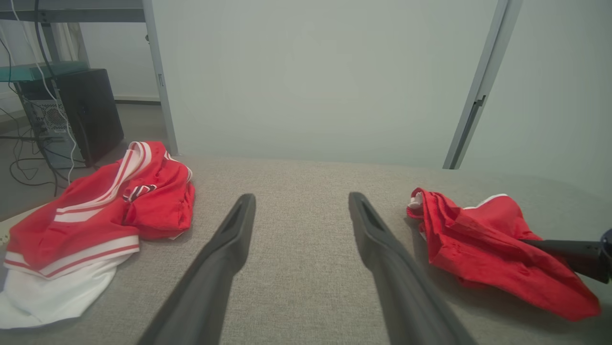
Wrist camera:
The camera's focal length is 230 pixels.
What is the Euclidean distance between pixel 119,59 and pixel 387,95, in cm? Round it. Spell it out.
Two hundred eighty-nine centimetres.
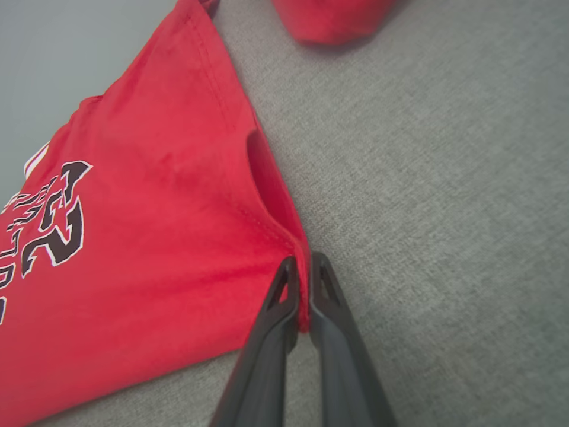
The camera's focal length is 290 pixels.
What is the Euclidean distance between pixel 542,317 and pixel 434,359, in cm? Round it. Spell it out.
Three centimetres.
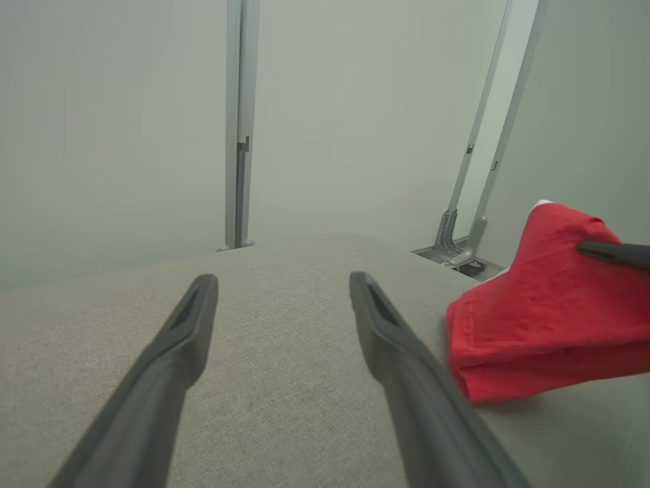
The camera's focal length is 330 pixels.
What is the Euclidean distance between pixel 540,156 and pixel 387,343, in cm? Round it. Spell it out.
One hundred twenty-eight centimetres.
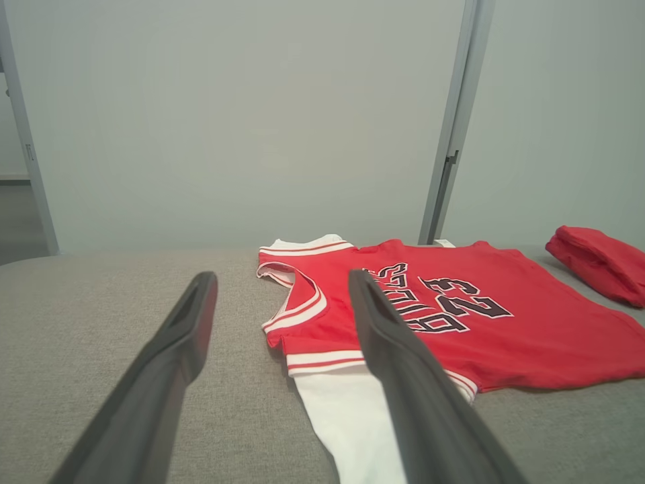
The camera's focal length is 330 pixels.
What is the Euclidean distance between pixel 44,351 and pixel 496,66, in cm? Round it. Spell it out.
Ninety-nine centimetres.
